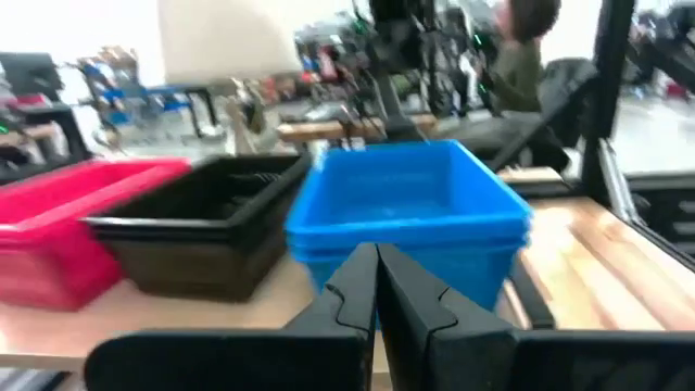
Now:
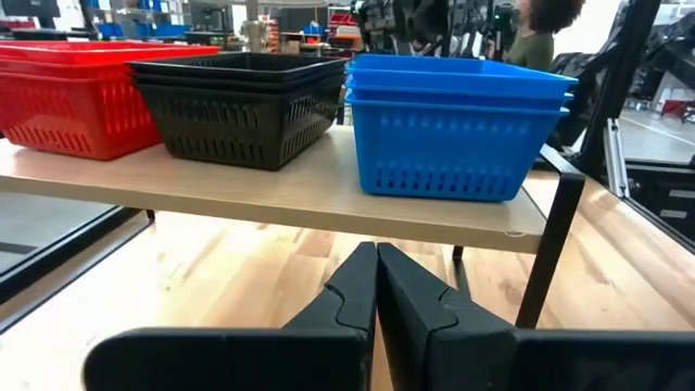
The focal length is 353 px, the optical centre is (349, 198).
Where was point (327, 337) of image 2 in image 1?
on the gripper
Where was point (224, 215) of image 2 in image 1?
hidden
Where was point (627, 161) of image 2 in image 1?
[629, 179]
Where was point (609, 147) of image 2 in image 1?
[608, 170]
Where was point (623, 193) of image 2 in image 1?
[630, 217]
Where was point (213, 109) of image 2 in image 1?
[173, 256]
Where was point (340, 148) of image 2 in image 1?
hidden
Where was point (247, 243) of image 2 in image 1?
hidden
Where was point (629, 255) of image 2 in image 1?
[644, 298]
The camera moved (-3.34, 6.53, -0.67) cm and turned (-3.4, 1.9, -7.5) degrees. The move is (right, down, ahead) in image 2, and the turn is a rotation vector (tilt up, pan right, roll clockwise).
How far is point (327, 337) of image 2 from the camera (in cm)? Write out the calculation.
Match in image 1: it moves with the camera, so can't triangulate
Depth ≈ 3.4 cm
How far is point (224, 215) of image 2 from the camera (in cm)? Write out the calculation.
Match in image 1: hidden, so can't triangulate
Depth ≈ 20.5 cm
